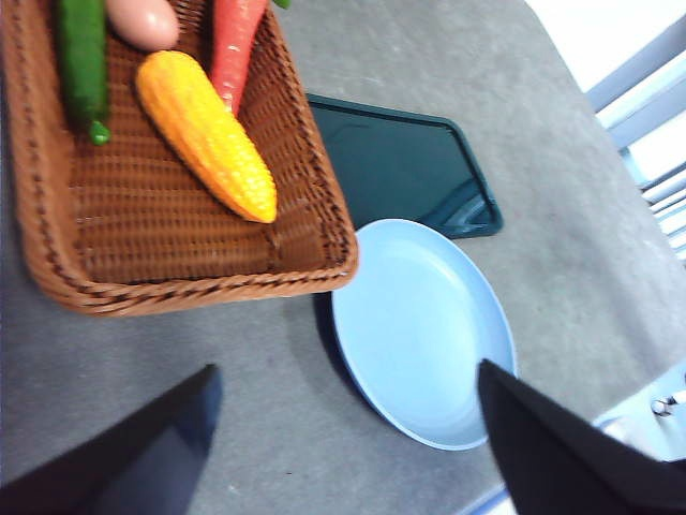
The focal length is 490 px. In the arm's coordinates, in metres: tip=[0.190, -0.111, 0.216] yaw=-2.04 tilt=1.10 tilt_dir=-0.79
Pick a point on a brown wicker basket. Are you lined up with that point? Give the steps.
Brown wicker basket: pixel (127, 236)
Spot straight below the gripper: (155, 510)
Offset right in the image ≈ -0.059 m
Offset up in the image ≈ 0.146 m
Image right, in the arm's axes = (cos(yaw), sin(yaw)) = (cos(-2.04), sin(-2.04)) = (-0.452, -0.892)
Image up, in the arm's axes = (-sin(yaw), cos(yaw)) = (0.892, -0.452)
Move = offset right × image right + offset up × image up = -0.059 × (-0.452, -0.892) + 0.146 × (0.892, -0.452) = (0.157, -0.013) m
Goal = tip + move = (0.190, -0.111) + (0.157, -0.013) = (0.347, -0.124) m
Length of the move = √(0.157² + (-0.013)²) = 0.158 m
Lined up (within 0.02 m)? 0.158 ≥ 0.02, so no
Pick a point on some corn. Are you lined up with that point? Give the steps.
Corn: pixel (206, 134)
Spot straight below the gripper: (155, 510)
Offset right in the image ≈ -0.035 m (measured parallel to the ground, though from here the point appears right of the landing spot)
Offset up in the image ≈ 0.213 m
Image right, in the arm's axes = (cos(yaw), sin(yaw)) = (cos(-2.04), sin(-2.04)) = (-0.452, -0.892)
Image up, in the arm's axes = (-sin(yaw), cos(yaw)) = (0.892, -0.452)
Move = offset right × image right + offset up × image up = -0.035 × (-0.452, -0.892) + 0.213 × (0.892, -0.452) = (0.206, -0.065) m
Goal = tip + move = (0.190, -0.111) + (0.206, -0.065) = (0.396, -0.176) m
Length of the move = √(0.206² + (-0.065)²) = 0.216 m
Lined up (within 0.02 m)? 0.216 ≥ 0.02, so no
